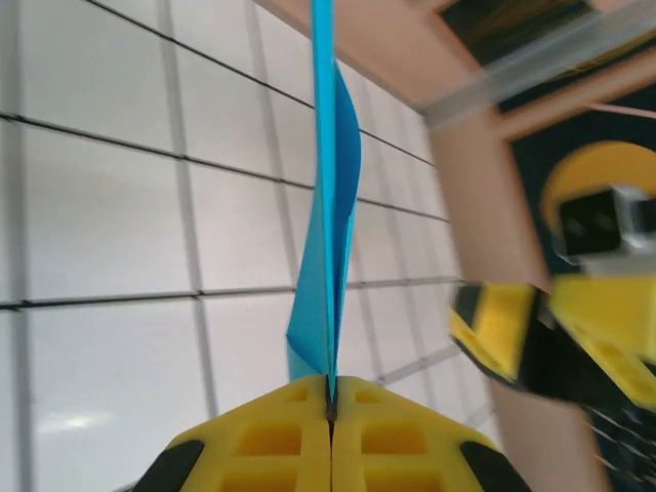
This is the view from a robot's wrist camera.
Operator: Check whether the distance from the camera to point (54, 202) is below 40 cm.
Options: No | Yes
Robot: Yes
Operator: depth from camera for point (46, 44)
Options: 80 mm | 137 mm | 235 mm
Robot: 235 mm
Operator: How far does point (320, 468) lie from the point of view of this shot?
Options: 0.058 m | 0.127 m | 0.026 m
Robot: 0.058 m
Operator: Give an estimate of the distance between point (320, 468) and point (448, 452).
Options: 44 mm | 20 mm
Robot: 20 mm
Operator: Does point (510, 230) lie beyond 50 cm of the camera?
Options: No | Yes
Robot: Yes
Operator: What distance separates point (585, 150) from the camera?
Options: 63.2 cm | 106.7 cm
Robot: 63.2 cm
